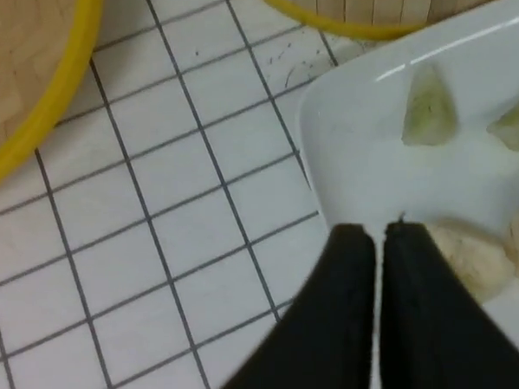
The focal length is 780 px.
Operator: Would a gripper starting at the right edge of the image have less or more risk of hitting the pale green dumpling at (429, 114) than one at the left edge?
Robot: more
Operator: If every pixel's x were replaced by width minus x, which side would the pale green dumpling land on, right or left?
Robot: left
